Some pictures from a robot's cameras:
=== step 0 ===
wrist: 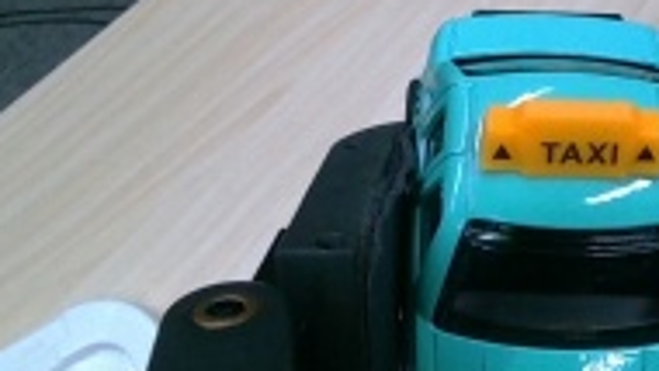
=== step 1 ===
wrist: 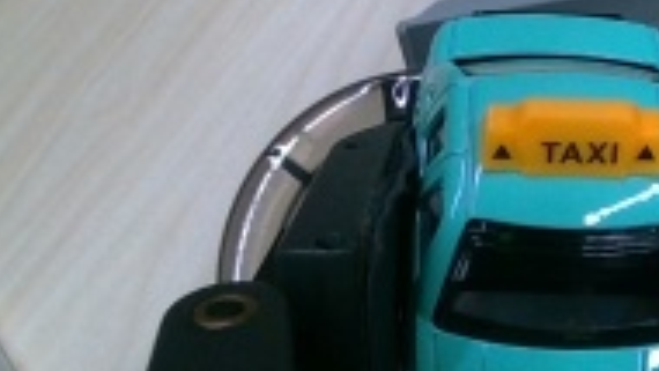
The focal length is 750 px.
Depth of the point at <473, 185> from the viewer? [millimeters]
88 mm
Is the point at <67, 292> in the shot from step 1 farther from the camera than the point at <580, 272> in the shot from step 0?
Yep
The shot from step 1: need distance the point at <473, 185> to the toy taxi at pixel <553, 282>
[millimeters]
15 mm
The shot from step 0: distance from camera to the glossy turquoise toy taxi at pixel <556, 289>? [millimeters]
85 mm
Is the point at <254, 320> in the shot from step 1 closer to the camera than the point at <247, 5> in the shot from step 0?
Yep
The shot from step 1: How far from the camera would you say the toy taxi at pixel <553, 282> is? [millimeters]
85 mm
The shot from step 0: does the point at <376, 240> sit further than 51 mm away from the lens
Yep
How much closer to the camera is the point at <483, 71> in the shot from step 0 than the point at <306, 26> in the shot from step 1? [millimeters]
188 mm
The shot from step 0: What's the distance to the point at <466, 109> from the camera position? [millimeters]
93 mm
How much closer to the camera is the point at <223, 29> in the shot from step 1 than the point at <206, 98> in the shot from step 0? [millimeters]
125 mm
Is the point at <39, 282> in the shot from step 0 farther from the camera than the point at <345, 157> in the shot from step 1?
Yep
